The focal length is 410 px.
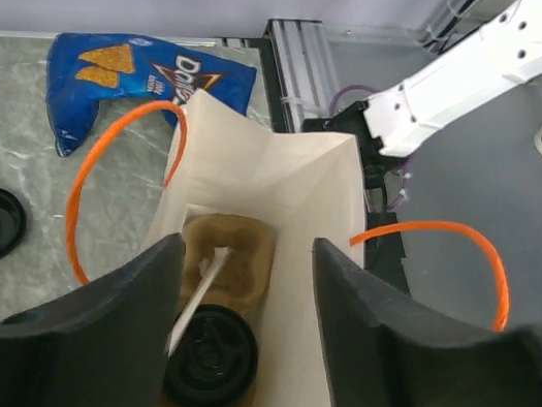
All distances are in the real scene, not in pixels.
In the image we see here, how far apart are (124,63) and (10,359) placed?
0.487 metres

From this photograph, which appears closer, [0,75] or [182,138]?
[182,138]

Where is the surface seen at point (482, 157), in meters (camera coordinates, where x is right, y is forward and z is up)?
(0.347, 0.664, 0.076)

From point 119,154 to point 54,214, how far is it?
10.6 cm

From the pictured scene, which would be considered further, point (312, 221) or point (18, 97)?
point (18, 97)

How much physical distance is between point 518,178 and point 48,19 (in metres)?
0.773

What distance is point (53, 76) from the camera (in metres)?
0.486

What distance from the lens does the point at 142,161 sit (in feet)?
1.688

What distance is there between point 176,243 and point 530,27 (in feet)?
1.081

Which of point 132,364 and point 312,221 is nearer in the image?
point 132,364

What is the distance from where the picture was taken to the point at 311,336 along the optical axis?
0.272 metres

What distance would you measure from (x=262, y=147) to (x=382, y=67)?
48.5 centimetres

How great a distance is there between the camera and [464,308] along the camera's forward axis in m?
0.557

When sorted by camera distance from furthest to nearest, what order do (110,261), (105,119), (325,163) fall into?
(105,119)
(110,261)
(325,163)

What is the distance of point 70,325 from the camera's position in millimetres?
68

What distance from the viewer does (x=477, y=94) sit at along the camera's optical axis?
1.169ft

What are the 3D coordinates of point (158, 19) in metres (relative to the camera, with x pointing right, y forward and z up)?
(-0.174, 0.613, 0.285)

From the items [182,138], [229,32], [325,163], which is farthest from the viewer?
[229,32]

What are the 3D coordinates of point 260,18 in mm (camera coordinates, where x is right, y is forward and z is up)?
(-17, 647, 300)

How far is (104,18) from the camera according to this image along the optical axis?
590mm

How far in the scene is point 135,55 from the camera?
0.493 m

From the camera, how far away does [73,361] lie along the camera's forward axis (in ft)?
0.216

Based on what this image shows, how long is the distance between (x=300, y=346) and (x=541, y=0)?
31.6 centimetres
